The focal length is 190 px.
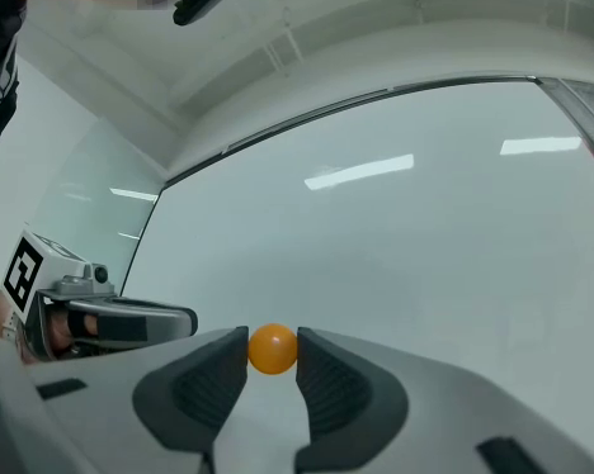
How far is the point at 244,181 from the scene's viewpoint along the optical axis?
1.333ft

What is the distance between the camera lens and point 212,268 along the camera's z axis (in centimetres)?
33.7

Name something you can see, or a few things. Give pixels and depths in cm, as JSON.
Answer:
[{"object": "whiteboard", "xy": [433, 240], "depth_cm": 19.6}, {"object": "small orange ball-shaped magnet", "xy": [273, 347], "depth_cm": 10.1}]

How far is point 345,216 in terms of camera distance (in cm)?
25.9

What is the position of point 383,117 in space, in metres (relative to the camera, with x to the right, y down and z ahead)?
(0.161, -0.213, 0.301)

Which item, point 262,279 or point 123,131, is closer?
point 262,279

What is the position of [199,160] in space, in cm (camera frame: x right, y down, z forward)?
(-80.7, -65.6, 141.7)

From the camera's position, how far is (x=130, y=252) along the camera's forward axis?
51.21 inches

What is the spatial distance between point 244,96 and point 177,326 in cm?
221.1

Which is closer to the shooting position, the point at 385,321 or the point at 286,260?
the point at 385,321

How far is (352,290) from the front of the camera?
0.215 meters

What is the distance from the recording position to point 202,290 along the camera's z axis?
0.325 m

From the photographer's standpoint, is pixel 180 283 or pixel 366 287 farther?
pixel 180 283

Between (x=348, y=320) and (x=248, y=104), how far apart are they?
1.901 m

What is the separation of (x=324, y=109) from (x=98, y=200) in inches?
68.76

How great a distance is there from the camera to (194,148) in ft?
5.353

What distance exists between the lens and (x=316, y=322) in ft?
0.709

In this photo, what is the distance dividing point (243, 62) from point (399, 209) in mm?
2259
